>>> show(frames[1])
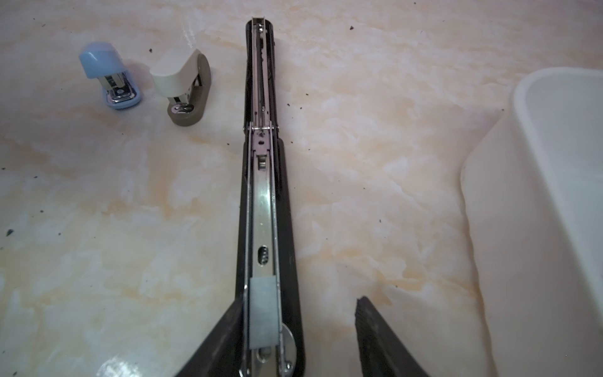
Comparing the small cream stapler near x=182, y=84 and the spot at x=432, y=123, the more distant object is the spot at x=432, y=123.
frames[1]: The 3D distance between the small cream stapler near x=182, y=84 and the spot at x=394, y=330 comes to twenty-one centimetres.
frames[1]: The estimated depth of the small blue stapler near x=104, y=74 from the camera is seventeen centimetres.
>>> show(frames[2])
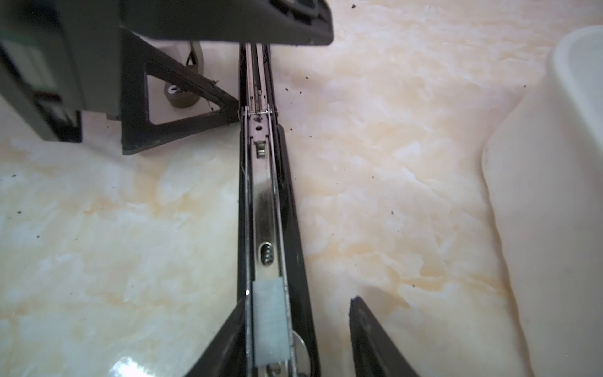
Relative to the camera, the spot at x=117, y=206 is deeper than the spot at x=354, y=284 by two centimetres.
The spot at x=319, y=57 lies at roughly twenty centimetres from the camera.
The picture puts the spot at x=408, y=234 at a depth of thirteen centimetres.
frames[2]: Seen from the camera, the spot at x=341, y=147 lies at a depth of fifteen centimetres.
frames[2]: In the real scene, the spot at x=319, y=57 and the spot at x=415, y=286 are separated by nineteen centimetres, point to point.
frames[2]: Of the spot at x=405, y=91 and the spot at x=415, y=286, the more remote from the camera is the spot at x=405, y=91.
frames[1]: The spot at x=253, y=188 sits thirteen centimetres from the camera.
